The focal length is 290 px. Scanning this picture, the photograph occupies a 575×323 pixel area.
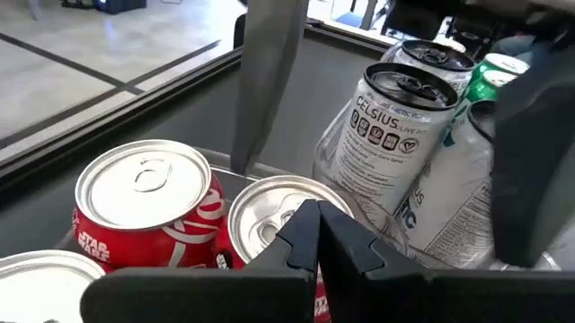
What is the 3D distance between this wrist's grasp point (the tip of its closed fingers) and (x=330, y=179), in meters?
0.086

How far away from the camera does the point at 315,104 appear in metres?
0.468

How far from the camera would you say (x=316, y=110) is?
454 millimetres

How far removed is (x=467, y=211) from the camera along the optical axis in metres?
0.153

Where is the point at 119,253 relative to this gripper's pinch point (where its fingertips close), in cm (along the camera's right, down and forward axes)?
(-7.5, 1.5, 0.0)

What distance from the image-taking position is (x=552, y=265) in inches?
11.36

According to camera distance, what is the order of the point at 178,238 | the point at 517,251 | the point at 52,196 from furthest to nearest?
the point at 52,196 > the point at 178,238 > the point at 517,251

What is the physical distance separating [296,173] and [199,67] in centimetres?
26.6

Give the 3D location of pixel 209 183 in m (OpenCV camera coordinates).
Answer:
(-0.034, 0.008, 0.124)

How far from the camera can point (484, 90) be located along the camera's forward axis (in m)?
0.285

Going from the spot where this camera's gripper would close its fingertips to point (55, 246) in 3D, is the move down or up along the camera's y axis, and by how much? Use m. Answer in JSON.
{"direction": "down", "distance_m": 0.047}

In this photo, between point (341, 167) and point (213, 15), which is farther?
point (213, 15)

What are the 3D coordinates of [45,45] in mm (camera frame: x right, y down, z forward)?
(-2119, -1035, 2492)

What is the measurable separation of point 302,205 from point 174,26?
3.738 meters

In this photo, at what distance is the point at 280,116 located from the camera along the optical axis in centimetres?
42.7

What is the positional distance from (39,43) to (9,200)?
3.155m

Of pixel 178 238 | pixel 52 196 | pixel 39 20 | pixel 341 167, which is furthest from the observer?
pixel 39 20

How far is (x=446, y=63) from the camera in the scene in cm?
20.5

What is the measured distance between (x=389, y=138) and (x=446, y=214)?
5.5 cm

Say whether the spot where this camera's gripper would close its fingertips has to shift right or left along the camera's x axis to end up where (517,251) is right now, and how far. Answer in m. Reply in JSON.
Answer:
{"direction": "right", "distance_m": 0.048}

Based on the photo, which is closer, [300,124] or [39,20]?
[300,124]

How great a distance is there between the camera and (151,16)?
3.362m

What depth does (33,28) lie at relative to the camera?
2.713 meters

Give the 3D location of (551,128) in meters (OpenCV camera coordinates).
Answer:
(0.069, -0.010, 0.077)

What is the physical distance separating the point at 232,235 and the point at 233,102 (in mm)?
356

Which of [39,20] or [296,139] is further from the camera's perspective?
[39,20]

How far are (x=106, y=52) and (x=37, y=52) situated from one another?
495 mm
